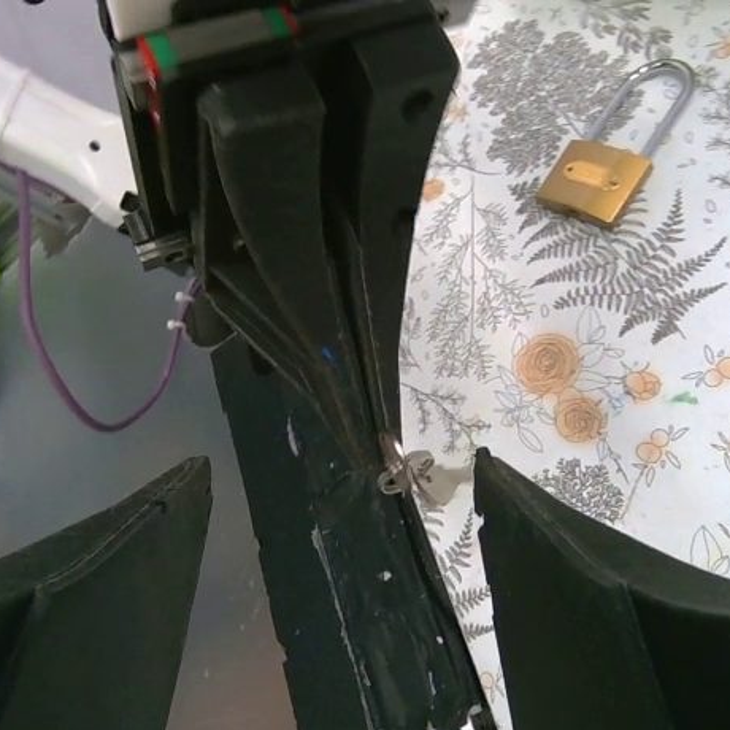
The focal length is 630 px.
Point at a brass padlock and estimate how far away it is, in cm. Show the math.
Location: (595, 178)
Endpoints: (572, 211), (677, 60)
Apparent size = √((677 − 572)² + (211 − 60)²) = 184 px
True size ≈ 11.7 cm
Distance from the camera = focal length × true size / apparent size = 630 × 11.7 / 184 = 40.1 cm
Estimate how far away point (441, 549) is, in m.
0.386
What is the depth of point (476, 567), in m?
0.371
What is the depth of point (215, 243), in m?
0.169
